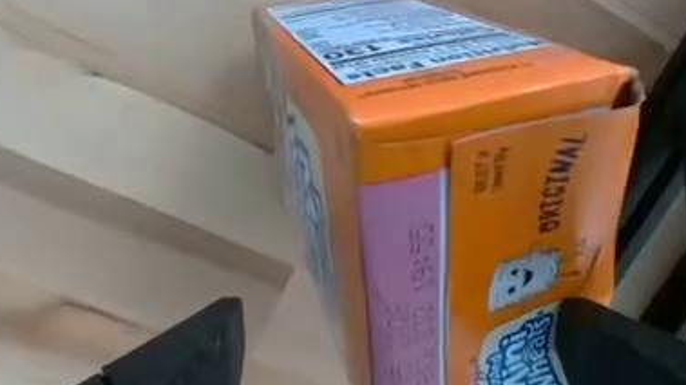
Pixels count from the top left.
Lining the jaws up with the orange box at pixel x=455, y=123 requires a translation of three millimetres right and forty millimetres up.
